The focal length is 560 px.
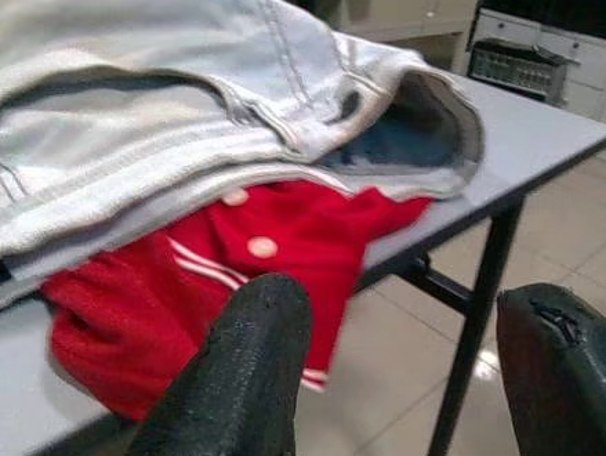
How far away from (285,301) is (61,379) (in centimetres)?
16.0

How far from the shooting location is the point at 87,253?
0.799 feet

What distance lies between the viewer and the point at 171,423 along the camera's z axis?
0.06 m

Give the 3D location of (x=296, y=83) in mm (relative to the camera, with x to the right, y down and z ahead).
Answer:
(-4, -87, 350)

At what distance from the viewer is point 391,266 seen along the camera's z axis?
0.32 m

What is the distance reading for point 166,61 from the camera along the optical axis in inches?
13.63

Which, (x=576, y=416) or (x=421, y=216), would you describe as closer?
(x=576, y=416)

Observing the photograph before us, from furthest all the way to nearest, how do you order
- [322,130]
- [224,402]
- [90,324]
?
[322,130] > [90,324] > [224,402]

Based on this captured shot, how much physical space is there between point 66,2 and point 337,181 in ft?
0.65

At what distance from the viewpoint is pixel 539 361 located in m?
0.08

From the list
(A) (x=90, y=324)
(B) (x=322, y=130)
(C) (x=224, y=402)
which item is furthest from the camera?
(B) (x=322, y=130)

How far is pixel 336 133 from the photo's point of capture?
0.32 metres

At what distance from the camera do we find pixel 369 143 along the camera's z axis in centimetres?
37.5

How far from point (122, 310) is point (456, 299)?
21.34 inches

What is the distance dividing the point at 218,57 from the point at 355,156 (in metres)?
0.10

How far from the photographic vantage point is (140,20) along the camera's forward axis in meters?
0.36

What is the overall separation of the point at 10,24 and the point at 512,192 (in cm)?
34.0

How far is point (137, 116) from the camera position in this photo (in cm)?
31.6

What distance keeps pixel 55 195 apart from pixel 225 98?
11.0 cm

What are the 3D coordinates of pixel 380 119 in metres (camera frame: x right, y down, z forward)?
(0.054, -0.075, 0.391)

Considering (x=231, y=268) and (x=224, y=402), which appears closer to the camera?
(x=224, y=402)

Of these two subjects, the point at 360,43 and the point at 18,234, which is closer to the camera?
the point at 18,234

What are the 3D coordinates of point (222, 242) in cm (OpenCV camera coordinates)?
(-3.4, 0.7, 24.9)
